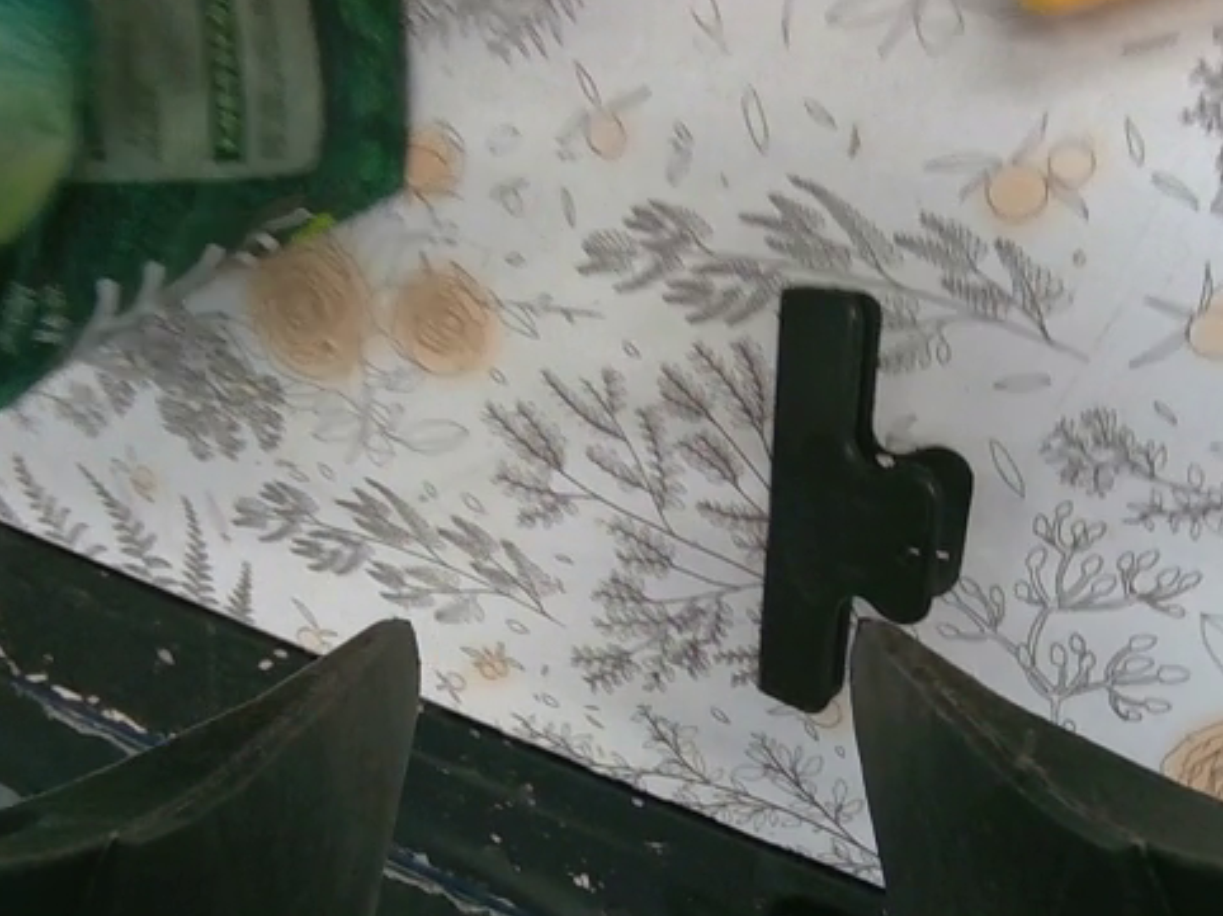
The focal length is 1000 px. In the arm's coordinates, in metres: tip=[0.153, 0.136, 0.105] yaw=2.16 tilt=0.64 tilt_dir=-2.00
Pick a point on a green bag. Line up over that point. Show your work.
Green bag: at (211, 44)
Going straight down, the gripper lands at: (783, 476)
Gap right in the picture ≈ -0.103 m
Gap up in the picture ≈ 0.091 m
Picture right, in the arm's axes = (cos(yaw), sin(yaw)) = (cos(2.16), sin(2.16)) = (-0.556, 0.831)
Picture up, in the arm's axes = (-sin(yaw), cos(yaw)) = (-0.831, -0.556)
Move = gap right × picture right + gap up × picture up = -0.103 × (-0.556, 0.831) + 0.091 × (-0.831, -0.556) = (-0.018, -0.136) m
Target = tip + move = (0.153, 0.136) + (-0.018, -0.136) = (0.135, 0.000) m
Distance to move = √((-0.018)² + (-0.136)²) = 0.137 m
Lined up before the move (within 0.02 m)? 0.137 ≥ 0.02, so no
